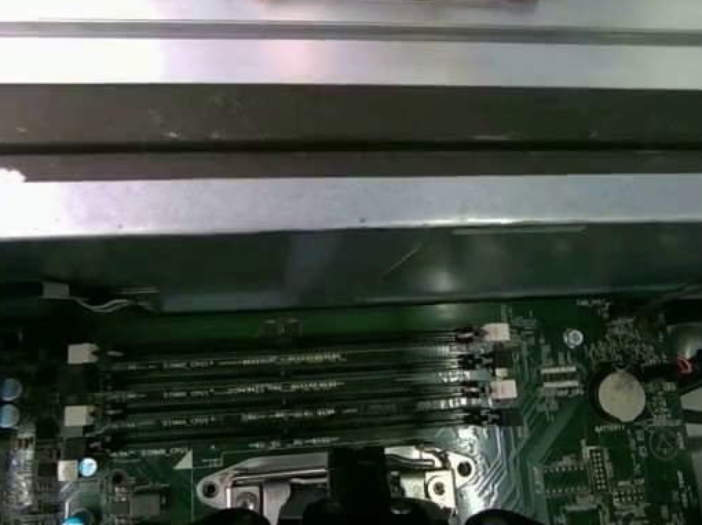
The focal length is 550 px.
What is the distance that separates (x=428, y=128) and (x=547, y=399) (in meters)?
0.183

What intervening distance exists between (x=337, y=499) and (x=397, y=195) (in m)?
0.082

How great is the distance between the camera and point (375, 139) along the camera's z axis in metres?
0.067

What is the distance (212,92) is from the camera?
64mm

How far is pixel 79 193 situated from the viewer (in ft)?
0.199

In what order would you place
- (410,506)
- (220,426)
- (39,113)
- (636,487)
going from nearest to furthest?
(39,113)
(410,506)
(220,426)
(636,487)

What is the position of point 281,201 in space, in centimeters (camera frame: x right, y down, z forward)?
(-0.8, -0.7, 6.5)

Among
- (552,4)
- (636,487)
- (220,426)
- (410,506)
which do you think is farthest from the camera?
(552,4)

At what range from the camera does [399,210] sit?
6.7 cm

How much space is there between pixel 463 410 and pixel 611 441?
6.4cm

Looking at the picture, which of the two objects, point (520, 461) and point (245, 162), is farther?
point (520, 461)

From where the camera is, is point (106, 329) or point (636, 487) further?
point (636, 487)

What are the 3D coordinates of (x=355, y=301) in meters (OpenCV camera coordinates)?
(0.002, 0.014, 0.203)

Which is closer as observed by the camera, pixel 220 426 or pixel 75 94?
pixel 75 94

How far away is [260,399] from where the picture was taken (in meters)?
0.202

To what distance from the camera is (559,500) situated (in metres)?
0.215

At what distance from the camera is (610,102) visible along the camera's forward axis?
0.073 metres

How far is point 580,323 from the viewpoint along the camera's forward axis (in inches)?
9.13

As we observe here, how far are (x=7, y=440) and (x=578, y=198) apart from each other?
0.664 feet

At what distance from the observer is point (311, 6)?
26.5 centimetres

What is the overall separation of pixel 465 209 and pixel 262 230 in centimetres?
2.5

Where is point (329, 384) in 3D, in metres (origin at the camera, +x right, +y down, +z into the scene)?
(-0.008, 0.046, 0.207)

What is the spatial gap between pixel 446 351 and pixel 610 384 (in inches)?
2.67
